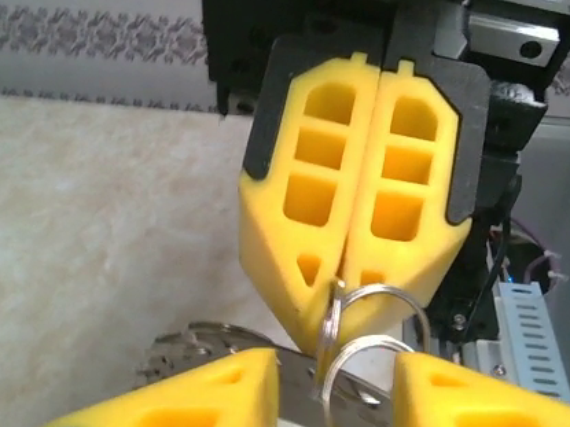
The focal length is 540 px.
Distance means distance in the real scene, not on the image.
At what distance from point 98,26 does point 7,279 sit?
422 mm

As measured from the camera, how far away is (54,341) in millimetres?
459

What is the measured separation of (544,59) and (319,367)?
10.4cm

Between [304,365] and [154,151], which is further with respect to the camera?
[154,151]

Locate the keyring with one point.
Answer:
(326, 390)

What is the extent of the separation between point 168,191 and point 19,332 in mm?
212

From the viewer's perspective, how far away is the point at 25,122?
733 mm

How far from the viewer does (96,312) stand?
19.00 inches

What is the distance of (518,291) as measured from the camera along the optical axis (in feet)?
1.605

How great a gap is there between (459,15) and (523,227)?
1.571 feet

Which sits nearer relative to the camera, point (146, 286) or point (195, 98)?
point (146, 286)

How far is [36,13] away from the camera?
0.785 m

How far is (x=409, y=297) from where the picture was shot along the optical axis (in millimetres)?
110

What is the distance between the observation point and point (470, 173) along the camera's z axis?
0.116m

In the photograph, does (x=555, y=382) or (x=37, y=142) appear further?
(x=37, y=142)

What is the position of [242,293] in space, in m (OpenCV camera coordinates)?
(-0.037, 0.071, 0.496)

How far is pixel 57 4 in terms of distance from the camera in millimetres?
771

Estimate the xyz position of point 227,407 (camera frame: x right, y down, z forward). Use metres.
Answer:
(-0.007, 0.026, 0.074)
